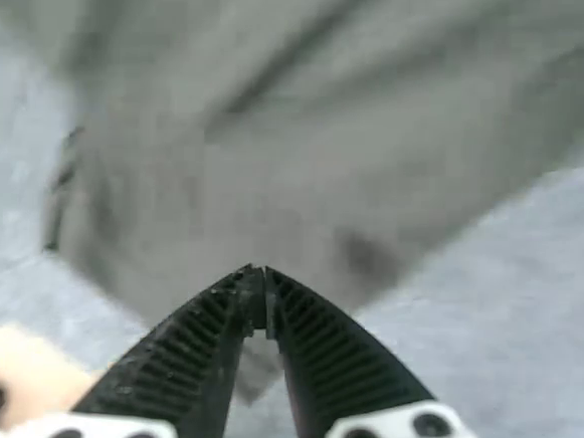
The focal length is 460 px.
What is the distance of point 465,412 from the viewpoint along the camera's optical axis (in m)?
0.224

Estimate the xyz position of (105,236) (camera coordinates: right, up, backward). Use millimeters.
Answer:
(-73, -7, -180)

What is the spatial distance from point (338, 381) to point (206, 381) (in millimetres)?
26

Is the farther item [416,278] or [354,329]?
[416,278]

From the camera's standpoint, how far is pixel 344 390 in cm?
8.7

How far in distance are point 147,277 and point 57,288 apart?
1.41 inches

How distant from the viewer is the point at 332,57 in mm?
160

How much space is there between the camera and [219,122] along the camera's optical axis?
0.543 feet

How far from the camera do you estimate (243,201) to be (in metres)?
0.179

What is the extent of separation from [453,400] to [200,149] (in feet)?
0.550

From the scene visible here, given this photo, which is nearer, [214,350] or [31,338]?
[214,350]

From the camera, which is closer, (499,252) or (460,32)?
(460,32)

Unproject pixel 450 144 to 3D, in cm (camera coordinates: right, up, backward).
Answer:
(6.1, 2.9, -17.6)

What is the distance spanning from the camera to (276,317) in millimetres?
118

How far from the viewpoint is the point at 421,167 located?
0.586 ft

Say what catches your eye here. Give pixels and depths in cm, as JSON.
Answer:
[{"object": "shirt", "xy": [311, 134], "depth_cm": 17.0}]

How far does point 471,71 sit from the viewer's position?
165 mm

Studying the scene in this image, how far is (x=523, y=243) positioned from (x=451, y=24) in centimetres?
9.5
